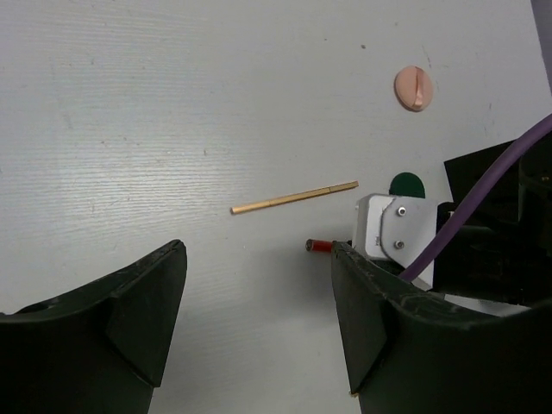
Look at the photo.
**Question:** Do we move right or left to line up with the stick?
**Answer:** right

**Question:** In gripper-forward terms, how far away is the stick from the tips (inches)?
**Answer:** 6.6 inches

